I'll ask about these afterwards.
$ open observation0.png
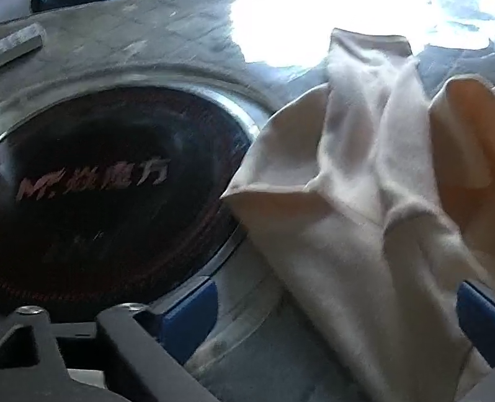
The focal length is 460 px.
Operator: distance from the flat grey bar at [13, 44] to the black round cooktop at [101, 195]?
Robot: approx. 0.280 m
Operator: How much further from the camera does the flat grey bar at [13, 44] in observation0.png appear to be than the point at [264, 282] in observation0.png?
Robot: approx. 0.211 m
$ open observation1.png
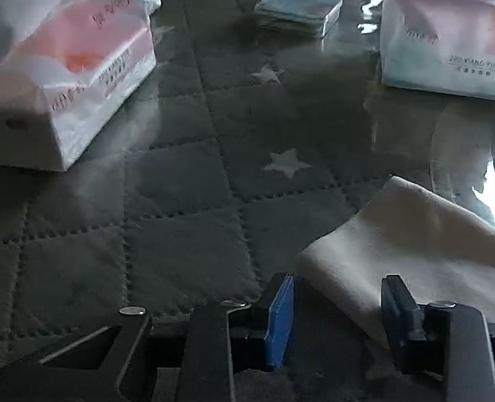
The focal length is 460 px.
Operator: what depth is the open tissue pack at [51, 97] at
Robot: approx. 0.215 m
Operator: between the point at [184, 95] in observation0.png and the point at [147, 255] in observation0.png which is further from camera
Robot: the point at [184, 95] in observation0.png
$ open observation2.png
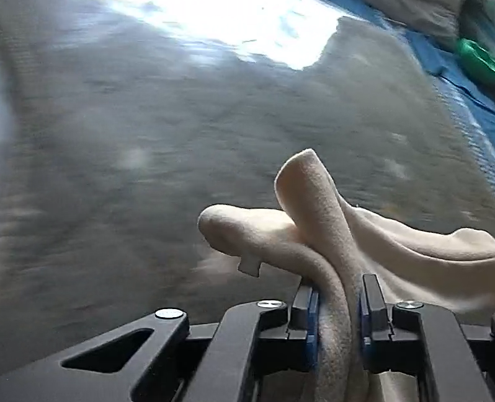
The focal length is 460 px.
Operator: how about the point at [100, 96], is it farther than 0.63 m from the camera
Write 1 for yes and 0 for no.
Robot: 0
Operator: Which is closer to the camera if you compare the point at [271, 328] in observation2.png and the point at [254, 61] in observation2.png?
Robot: the point at [271, 328] in observation2.png
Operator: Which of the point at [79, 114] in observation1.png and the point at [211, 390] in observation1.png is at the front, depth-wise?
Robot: the point at [211, 390] in observation1.png
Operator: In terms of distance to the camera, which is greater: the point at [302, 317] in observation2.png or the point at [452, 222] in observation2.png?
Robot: the point at [452, 222] in observation2.png
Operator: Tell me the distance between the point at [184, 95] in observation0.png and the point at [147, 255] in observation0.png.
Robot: approx. 0.161 m
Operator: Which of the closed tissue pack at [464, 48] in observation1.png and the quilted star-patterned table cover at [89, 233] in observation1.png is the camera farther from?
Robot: the closed tissue pack
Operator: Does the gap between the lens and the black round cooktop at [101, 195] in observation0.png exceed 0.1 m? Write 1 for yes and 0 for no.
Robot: 1
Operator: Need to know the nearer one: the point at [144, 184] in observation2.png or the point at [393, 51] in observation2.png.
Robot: the point at [144, 184] in observation2.png
